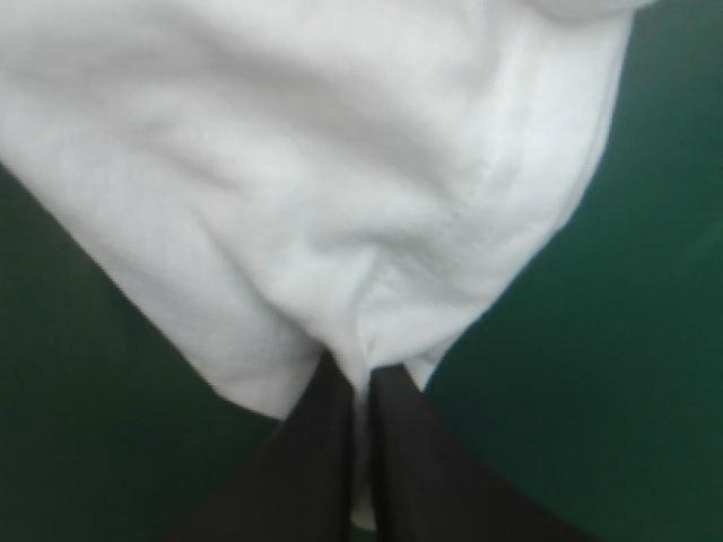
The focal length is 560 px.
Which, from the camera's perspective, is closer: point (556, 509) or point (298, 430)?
point (298, 430)

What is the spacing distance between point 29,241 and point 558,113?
0.09 metres

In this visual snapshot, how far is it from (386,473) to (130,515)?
0.08m

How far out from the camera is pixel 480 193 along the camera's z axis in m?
0.09

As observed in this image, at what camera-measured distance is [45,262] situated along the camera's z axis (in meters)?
0.10

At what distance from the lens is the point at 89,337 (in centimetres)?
10.7

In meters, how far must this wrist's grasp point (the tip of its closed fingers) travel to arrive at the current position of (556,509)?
0.05

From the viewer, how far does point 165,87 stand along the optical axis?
91mm

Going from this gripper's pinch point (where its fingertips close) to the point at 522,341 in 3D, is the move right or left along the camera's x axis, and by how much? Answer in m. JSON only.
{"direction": "right", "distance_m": 0.030}

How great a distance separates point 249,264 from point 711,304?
86mm

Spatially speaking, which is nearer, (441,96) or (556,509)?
(441,96)

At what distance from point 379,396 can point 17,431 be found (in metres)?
0.08

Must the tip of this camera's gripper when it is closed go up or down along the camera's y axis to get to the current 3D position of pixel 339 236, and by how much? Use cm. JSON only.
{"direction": "up", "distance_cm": 3.3}

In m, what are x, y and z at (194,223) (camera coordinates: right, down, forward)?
(-0.029, -0.004, 0.099)

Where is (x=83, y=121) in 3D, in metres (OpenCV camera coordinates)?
(-0.045, -0.020, 0.093)

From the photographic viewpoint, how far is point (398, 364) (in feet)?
0.35

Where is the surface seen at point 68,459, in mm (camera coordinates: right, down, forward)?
(-59, 45, 116)

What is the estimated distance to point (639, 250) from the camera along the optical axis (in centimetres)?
10.1

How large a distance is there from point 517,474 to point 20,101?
0.382ft

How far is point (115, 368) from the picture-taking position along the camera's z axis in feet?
0.36

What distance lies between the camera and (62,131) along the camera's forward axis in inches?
3.64

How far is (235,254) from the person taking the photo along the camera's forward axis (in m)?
0.10

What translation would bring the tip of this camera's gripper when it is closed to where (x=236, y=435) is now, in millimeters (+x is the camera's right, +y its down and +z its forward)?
(-26, 8, -4)

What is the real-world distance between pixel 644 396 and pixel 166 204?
0.10m
